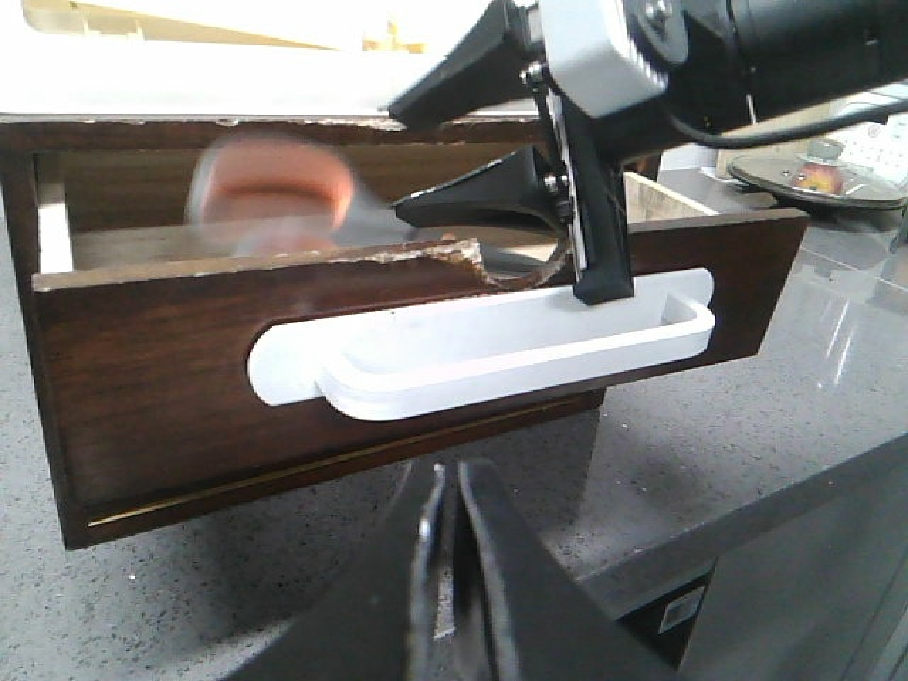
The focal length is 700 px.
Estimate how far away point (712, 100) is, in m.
0.23
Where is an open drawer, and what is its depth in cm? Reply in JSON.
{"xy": [172, 369], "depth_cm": 21.9}
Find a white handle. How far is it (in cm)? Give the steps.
Position in the image: (497, 342)
Edge pixels: (252, 385), (712, 317)
Apparent span = sqrt((712 - 252)^2 + (385 - 317)^2) = 465 px
Actual span ≈ 17.9 cm
Distance = focal length * actual span / apparent span = 700 * 17.9 / 465 = 26.9 cm
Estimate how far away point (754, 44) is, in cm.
22.0
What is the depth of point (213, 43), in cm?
29.3
